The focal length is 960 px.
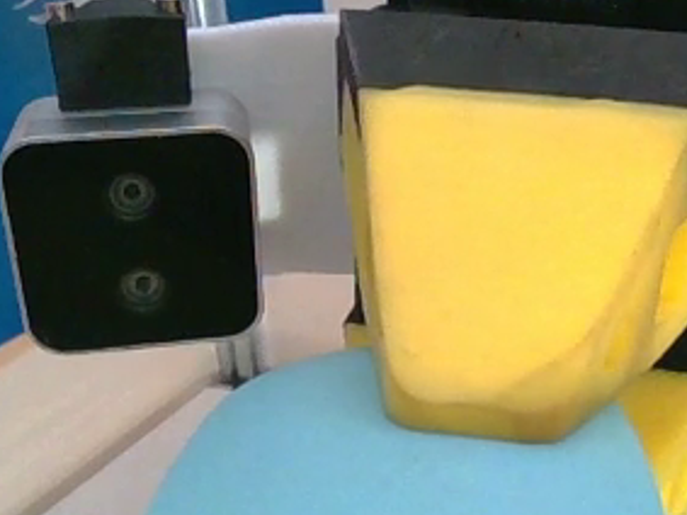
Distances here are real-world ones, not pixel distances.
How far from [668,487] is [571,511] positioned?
56mm

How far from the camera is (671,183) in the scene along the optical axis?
8.0 cm

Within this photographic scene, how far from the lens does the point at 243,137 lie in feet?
0.53

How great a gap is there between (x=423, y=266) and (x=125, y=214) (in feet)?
0.30

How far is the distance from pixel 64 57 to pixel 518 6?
0.244 feet

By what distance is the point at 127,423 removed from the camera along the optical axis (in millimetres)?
830

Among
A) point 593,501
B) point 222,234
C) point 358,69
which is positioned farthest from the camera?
point 222,234

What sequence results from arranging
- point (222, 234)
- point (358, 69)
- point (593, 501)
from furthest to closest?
point (222, 234) → point (358, 69) → point (593, 501)

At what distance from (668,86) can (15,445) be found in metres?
0.71

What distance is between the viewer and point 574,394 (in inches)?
3.06

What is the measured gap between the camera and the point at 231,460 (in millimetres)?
79

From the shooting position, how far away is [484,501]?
0.07 metres

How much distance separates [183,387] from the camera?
2.925ft

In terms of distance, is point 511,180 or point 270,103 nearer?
point 511,180

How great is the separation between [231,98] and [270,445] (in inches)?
3.99

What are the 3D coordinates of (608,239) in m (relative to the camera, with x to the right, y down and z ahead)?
(0.023, -0.002, 0.080)

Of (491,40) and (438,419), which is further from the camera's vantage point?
(491,40)

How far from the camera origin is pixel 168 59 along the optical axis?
161mm

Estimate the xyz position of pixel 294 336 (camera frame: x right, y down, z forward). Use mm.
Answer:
(-45, 74, 920)

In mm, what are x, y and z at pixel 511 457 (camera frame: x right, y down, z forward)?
(14, 16, 77)

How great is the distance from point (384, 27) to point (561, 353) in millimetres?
46

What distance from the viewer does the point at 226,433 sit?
0.08 meters

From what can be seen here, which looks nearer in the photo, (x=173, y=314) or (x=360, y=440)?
(x=360, y=440)
